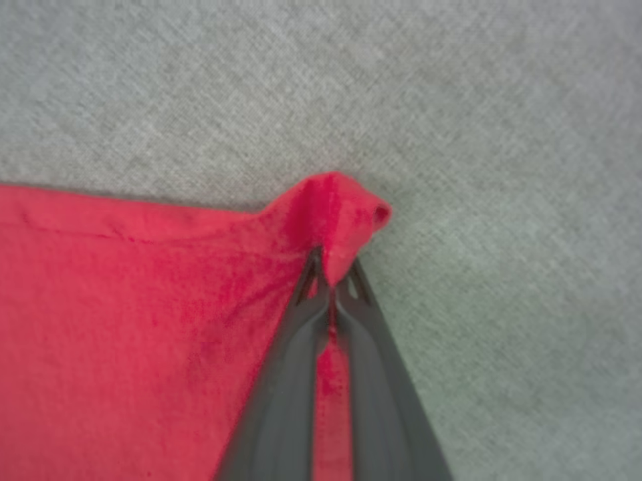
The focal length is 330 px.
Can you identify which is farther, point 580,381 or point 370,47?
point 580,381

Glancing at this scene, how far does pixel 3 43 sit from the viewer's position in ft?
0.259

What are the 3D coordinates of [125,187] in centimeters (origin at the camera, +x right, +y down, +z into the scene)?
(-5.3, -1.4, 8.8)

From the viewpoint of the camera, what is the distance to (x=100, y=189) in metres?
0.087

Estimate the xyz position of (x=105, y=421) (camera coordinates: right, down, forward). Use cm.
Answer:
(-6.8, 5.7, 10.2)

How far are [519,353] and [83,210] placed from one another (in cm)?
13.8

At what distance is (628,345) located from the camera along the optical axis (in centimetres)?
10.8

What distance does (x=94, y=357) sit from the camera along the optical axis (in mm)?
97

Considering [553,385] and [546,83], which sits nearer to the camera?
[546,83]

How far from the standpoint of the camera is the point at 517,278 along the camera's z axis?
10.0 cm

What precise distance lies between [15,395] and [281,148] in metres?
0.112

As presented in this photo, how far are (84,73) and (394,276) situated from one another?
0.099 meters

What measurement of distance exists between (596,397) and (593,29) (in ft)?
0.401

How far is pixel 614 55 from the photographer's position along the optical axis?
0.089 metres

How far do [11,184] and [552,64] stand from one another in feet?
0.502

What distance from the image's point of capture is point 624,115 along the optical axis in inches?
3.64

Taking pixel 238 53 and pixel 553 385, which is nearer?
pixel 238 53

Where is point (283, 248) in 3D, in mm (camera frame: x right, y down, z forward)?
(-11, 2, 92)

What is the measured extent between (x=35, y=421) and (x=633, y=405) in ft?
0.685

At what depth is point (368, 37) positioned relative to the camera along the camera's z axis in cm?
8.3

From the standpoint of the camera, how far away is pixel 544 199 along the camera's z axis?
9.5cm
